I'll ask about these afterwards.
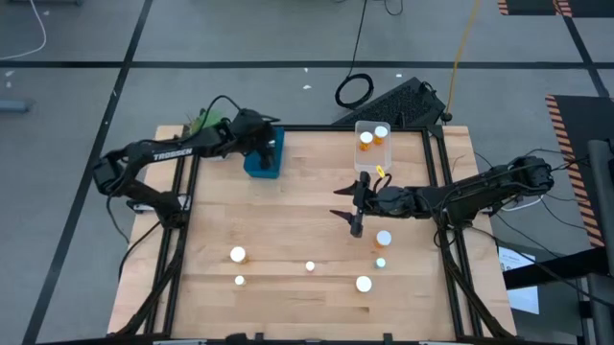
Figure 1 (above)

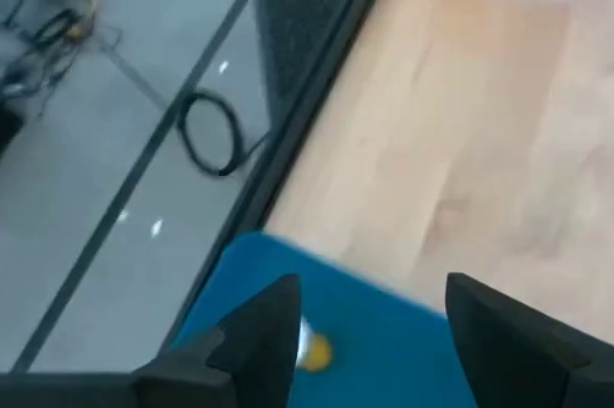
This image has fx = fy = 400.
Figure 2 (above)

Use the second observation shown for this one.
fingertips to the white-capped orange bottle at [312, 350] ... 10.7 cm
